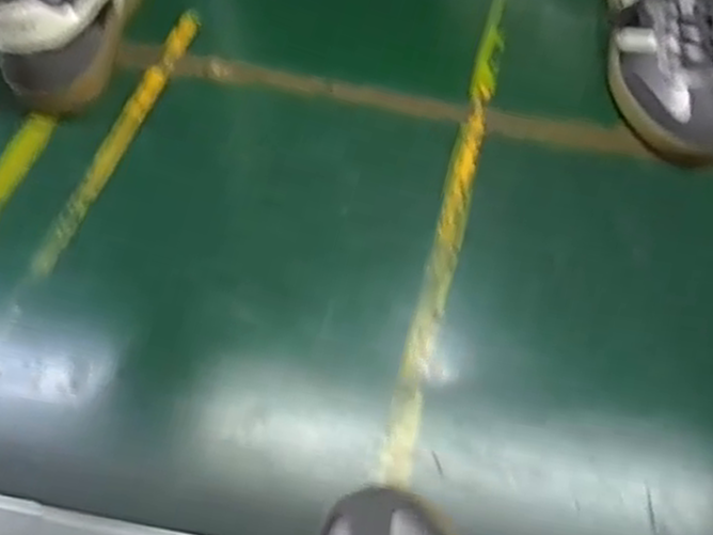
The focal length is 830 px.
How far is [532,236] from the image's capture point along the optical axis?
2.123 feet

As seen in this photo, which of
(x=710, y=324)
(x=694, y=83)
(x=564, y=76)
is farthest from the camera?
(x=564, y=76)

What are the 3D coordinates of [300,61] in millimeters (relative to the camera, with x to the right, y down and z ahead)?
(-56, -215, 863)

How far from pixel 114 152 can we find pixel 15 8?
0.130 meters

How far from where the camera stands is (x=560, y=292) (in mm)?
620

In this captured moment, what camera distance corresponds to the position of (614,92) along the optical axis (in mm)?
722

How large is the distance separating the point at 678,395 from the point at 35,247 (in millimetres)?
483

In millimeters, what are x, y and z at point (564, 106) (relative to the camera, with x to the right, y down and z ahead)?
(257, -199, 985)

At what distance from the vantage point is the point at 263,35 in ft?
2.814

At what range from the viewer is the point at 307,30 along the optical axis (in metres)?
0.861

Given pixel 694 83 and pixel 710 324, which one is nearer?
pixel 710 324

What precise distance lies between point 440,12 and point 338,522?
0.571m

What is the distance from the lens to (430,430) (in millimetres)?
563

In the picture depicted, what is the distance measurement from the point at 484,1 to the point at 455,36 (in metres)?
0.047

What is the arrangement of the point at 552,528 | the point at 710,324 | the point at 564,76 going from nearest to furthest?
1. the point at 552,528
2. the point at 710,324
3. the point at 564,76

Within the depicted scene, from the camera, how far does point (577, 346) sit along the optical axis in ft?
1.951

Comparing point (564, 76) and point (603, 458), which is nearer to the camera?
point (603, 458)

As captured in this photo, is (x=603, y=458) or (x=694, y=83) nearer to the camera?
(x=603, y=458)

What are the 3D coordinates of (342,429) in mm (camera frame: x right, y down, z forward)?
(-7, 109, 570)

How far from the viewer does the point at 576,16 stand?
0.963 metres

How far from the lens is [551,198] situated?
2.191 feet

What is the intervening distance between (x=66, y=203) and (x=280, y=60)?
0.288 meters

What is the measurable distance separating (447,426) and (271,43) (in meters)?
0.474
